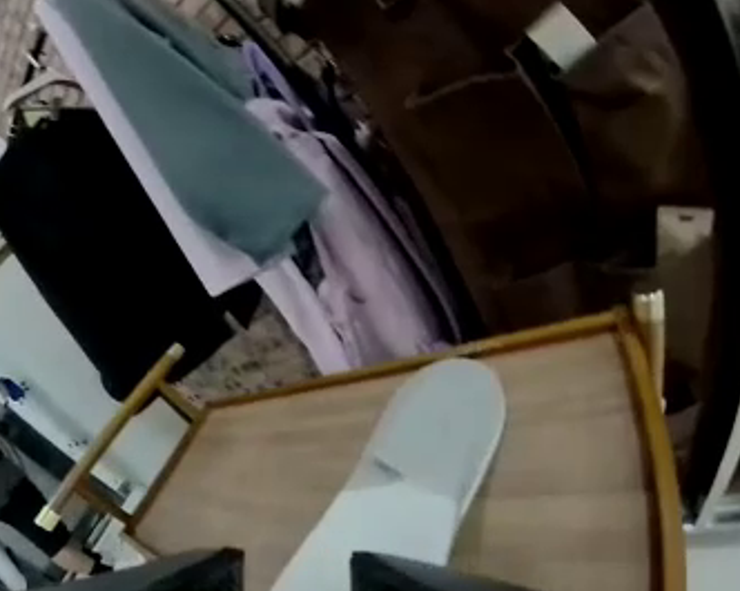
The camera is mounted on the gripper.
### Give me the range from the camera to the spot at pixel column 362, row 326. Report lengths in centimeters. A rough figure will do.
The spot at pixel column 362, row 326 sits about 50 centimeters away.

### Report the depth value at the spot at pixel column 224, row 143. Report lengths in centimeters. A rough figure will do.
That's 31 centimeters.

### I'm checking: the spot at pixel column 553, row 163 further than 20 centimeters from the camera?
yep

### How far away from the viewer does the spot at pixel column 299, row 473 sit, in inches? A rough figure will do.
Somewhere near 12 inches.

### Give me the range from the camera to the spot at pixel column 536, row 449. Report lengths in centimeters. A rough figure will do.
I'd say 22 centimeters.

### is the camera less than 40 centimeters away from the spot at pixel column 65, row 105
nope

